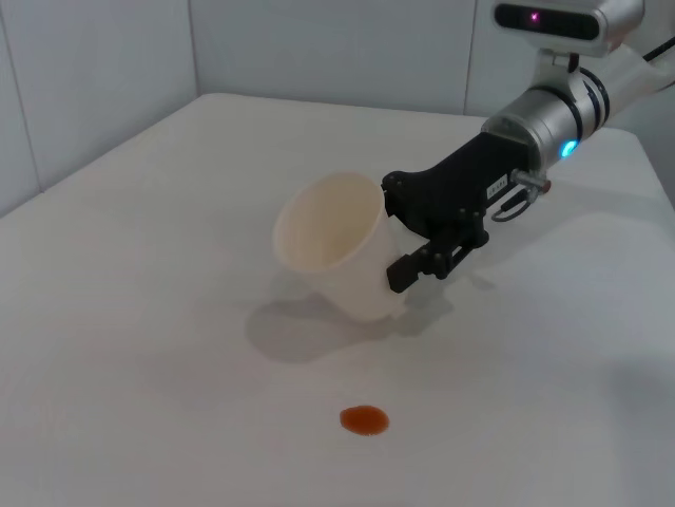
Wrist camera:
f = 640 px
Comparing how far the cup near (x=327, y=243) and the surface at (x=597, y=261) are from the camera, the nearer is the cup near (x=327, y=243).
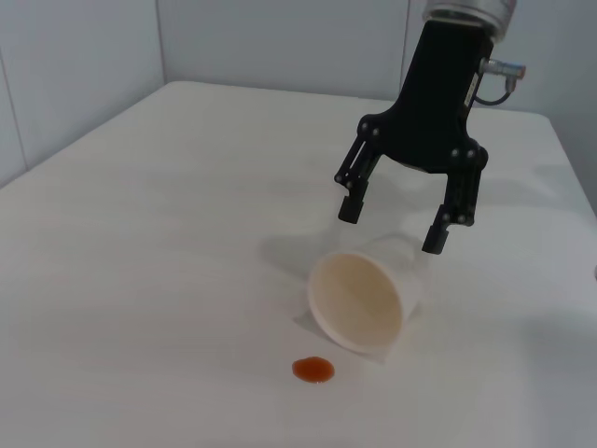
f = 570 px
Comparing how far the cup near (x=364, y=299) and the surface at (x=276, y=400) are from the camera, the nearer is the surface at (x=276, y=400).
